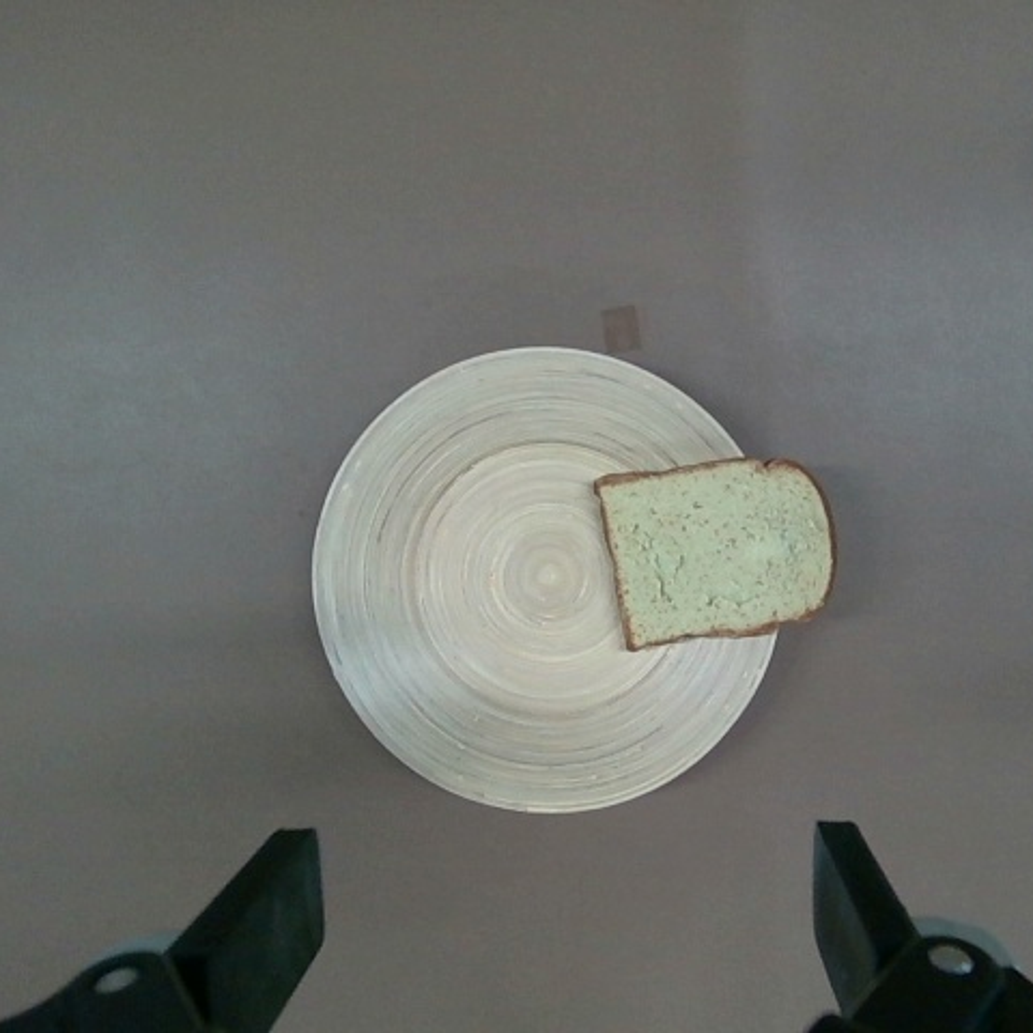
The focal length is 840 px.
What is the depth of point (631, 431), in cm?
54.1
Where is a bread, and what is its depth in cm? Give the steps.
Pixel: (719, 547)
Edges: (615, 563), (833, 535)
Size in the image = √((833 − 615)² + (563 − 535)²) = 220 px
True size ≈ 13.9 cm
Distance from the camera = focal length × true size / size in the image = 840 × 13.9 / 220 = 53.1 cm
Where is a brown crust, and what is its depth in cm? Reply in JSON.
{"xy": [769, 463], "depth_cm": 50.0}
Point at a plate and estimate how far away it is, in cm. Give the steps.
Pixel: (461, 571)
Edges: (494, 352), (579, 809)
Size in the image = √((579 − 494)² + (809 − 352)²) = 465 px
True size ≈ 30.1 cm
Distance from the camera = focal length × true size / size in the image = 840 × 30.1 / 465 = 54.4 cm
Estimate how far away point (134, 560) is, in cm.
57.0
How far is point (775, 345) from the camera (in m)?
0.557
